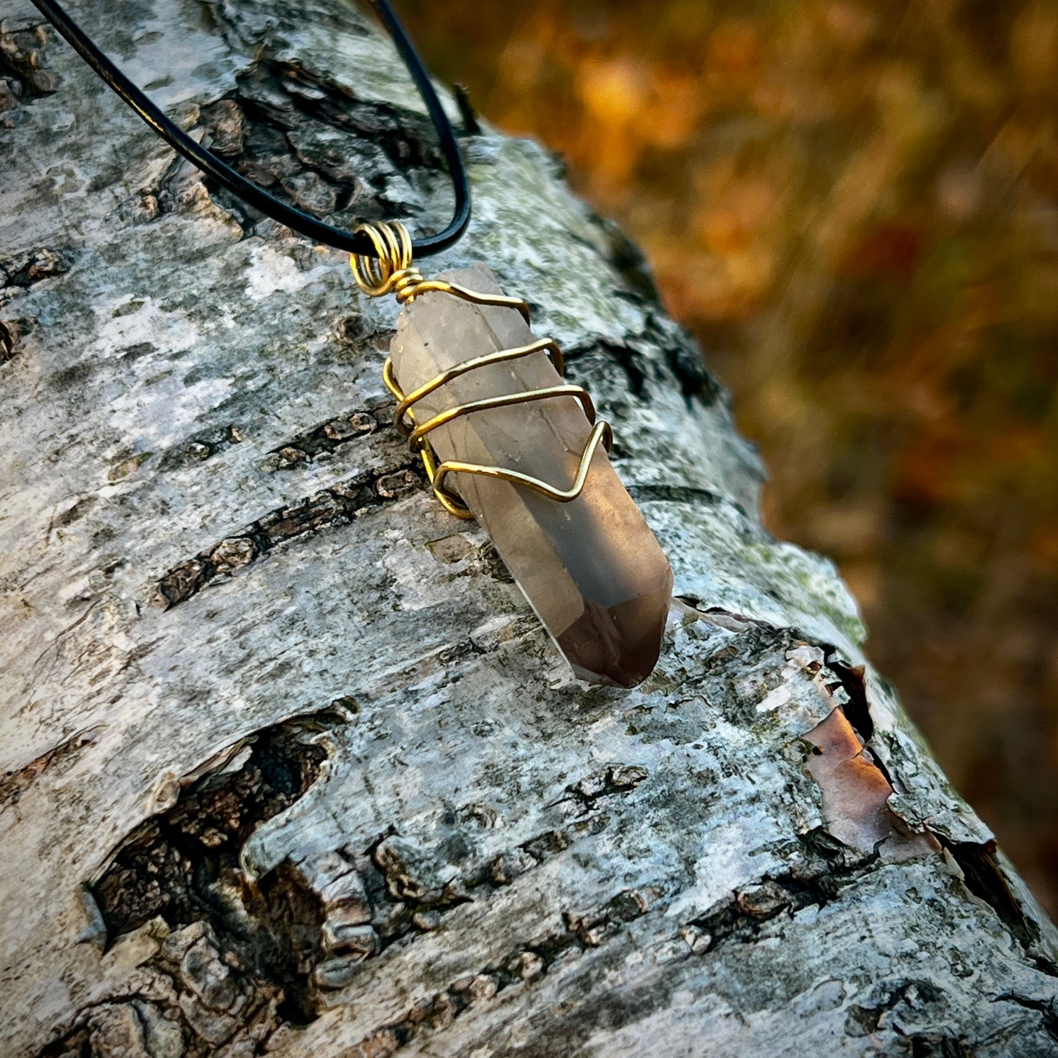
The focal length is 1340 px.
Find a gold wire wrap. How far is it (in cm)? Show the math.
Pixel: (404, 418)
Opposite edges: (358, 225), (559, 503)
Apparent size = sqrt((559 - 358)^2 + (503 - 225)^2) = 343 px
Real size: about 3.2 cm
Depth = focal length * real size / apparent size = 1340 * 3.2 / 343 = 12.5 cm
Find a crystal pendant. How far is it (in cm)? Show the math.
Pixel: (543, 446)
Opposite edges: (425, 283), (648, 674)
Apparent size = sqrt((648 - 425)^2 + (674 - 283)^2) = 450 px
Real size: about 4.0 cm
Depth = focal length * real size / apparent size = 1340 * 4.0 / 450 = 11.9 cm
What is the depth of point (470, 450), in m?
0.120
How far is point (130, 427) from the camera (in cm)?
12.1
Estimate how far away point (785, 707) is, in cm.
11.3
